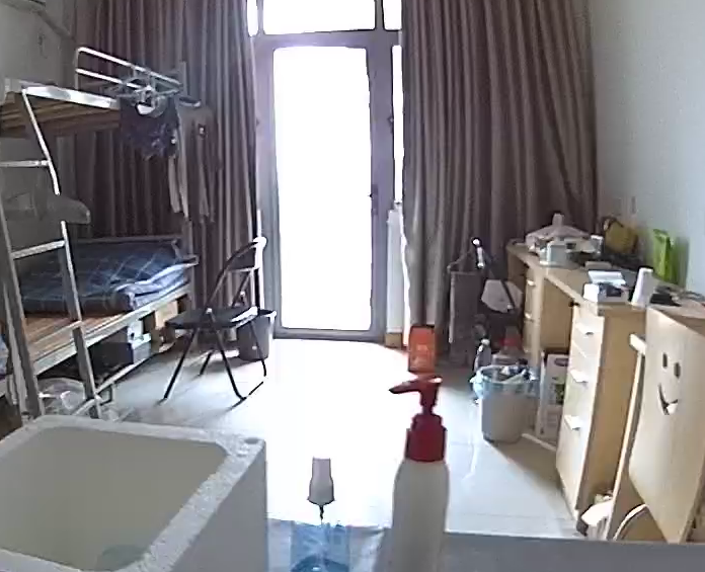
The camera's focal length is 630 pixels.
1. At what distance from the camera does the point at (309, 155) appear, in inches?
155.8 in
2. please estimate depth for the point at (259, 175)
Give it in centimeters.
390.2 cm
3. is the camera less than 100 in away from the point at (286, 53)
no
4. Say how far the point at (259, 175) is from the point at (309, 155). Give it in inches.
13.6 in
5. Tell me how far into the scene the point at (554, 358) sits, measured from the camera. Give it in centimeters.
253.1 cm
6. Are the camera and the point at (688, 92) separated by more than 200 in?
no
